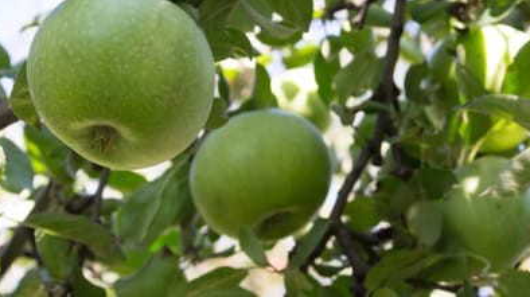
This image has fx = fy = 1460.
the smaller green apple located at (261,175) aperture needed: 7.3 cm.
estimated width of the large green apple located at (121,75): 8.0 cm.
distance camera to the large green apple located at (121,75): 60.9 cm.
